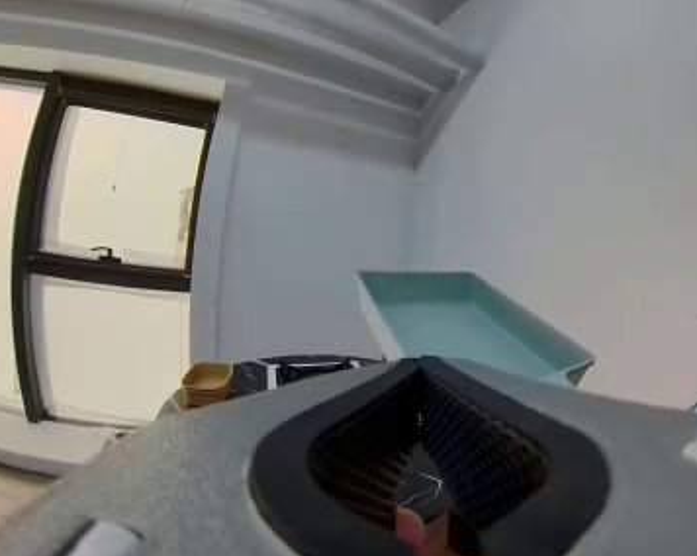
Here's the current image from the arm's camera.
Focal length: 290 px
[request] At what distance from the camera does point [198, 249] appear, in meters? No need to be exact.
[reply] about 1.2 metres
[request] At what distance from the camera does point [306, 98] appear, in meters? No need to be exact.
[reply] about 1.3 metres
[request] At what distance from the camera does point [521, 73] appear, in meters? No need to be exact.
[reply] about 0.8 metres
